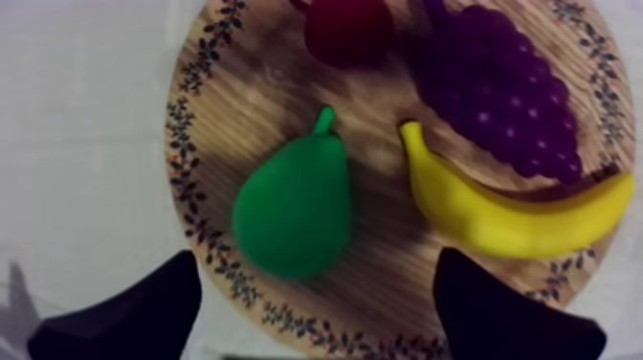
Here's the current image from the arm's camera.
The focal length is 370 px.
Estimate the camera's range to the spot at (362, 110). Roughly is fine.
Relative to the camera, the spot at (362, 110) sits at a depth of 8 in.
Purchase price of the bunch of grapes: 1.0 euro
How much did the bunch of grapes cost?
1.0 euro
Could you estimate how far the pear at (292, 211) is from the camera? Roughly is fine.
The pear at (292, 211) has a depth from the camera of 7 in.
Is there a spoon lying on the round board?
No, there isn't.
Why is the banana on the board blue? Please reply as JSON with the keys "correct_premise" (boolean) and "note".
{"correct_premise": false, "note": "The banana is yellow, not blue."}
Could you check if the small red fruit at (346, 30) is closer to the camera than 4 in? Return a boolean.
False
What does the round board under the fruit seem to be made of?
Wood, by the look of its grain.
